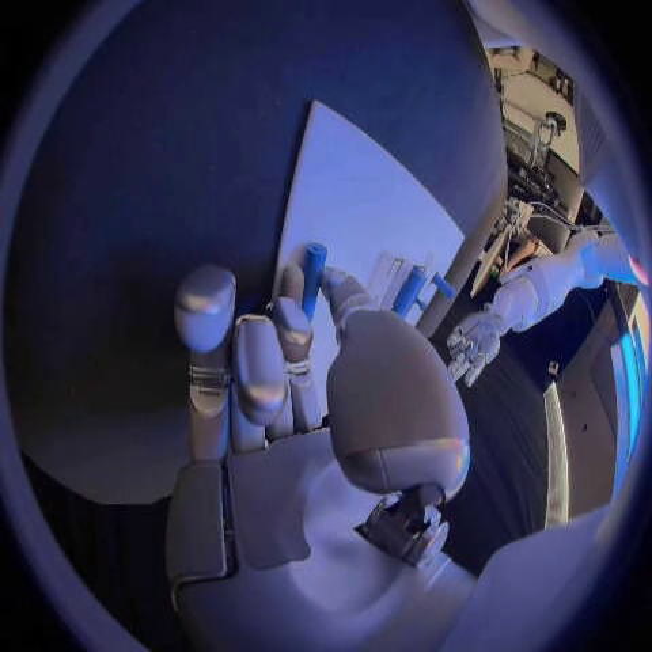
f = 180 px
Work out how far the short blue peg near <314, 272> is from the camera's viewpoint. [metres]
Approximately 0.124 metres
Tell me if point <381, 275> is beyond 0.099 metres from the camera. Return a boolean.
True
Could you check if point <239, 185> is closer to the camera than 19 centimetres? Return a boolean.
True
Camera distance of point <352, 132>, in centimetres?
Approximately 9.2 centimetres
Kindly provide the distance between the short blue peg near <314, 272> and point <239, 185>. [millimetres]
Approximately 65 millimetres
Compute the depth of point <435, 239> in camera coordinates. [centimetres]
Approximately 23.3 centimetres
